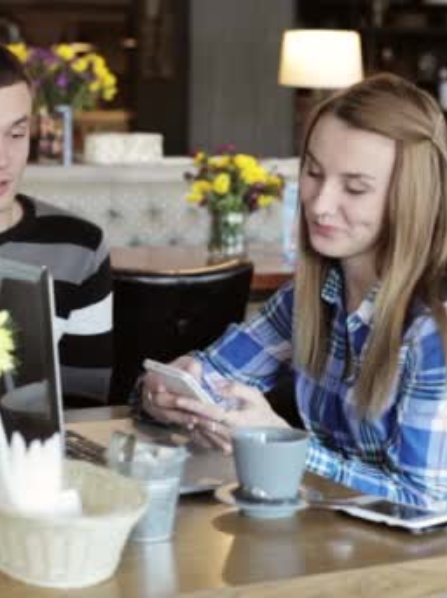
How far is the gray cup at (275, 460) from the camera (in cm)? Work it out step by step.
Edges: (232, 449), (309, 449)
Physical span ≈ 9.0 cm
Span in the image = 309 − 232 = 77 px
Focal length ≈ 1450 px
Depth = focal length × physical span / span in the image = 1450 × 9.0 / 77 = 169.5 cm
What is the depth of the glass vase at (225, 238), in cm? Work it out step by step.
Edges: (226, 211), (226, 259)
Physical span ≈ 16.6 cm
Span in the image = 259 − 211 = 48 px
Depth = focal length × physical span / span in the image = 1450 × 16.6 / 48 = 501.5 cm
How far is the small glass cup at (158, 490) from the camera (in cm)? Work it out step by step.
Edges: (134, 433), (134, 541)
Physical span ≈ 11.9 cm
Span in the image = 541 − 433 = 108 px
Depth = focal length × physical span / span in the image = 1450 × 11.9 / 108 = 159.8 cm
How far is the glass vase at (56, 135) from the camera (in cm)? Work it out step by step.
Edges: (61, 105), (61, 164)
Physical span ≈ 27.4 cm
Span in the image = 164 − 105 = 59 px
Depth = focal length × physical span / span in the image = 1450 × 27.4 / 59 = 673.4 cm
